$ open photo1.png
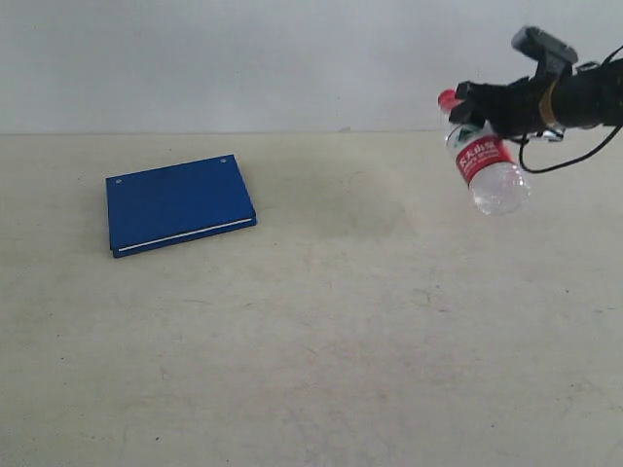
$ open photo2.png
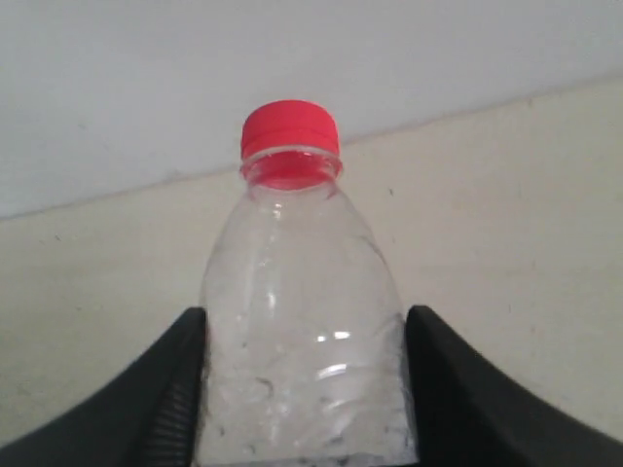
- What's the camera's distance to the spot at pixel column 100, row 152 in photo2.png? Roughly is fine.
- Approximately 33 cm.
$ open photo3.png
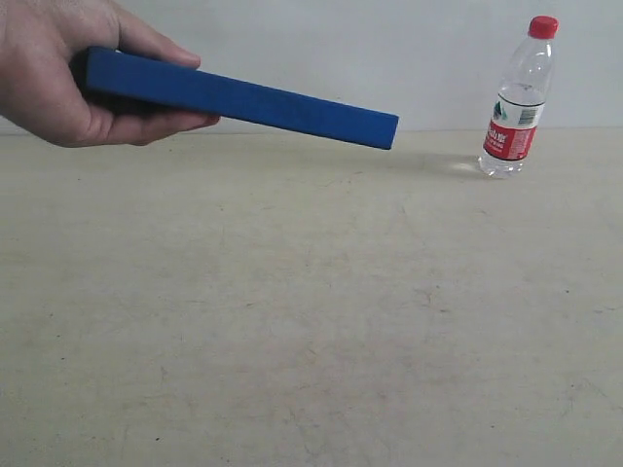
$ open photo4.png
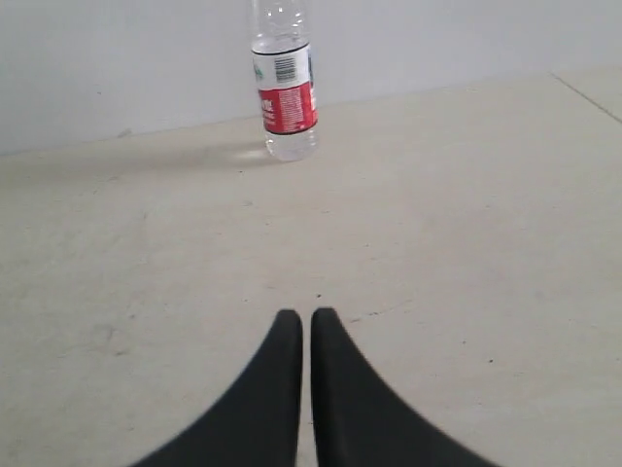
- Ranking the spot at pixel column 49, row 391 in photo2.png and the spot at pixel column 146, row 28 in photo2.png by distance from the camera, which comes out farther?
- My answer is the spot at pixel column 49, row 391 in photo2.png.
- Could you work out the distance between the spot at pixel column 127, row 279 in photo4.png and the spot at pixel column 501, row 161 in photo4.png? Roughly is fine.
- Straight line: 39 cm.
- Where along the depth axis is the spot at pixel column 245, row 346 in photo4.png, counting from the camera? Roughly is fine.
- That's 35 cm.
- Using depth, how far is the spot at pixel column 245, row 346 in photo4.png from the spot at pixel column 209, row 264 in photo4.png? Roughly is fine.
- The distance is about 11 cm.
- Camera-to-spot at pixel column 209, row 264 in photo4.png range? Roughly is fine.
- The depth is 43 cm.
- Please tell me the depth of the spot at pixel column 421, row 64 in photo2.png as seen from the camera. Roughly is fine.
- 23 cm or so.
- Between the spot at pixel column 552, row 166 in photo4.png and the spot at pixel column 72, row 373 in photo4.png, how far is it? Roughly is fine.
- I'd say 46 cm.
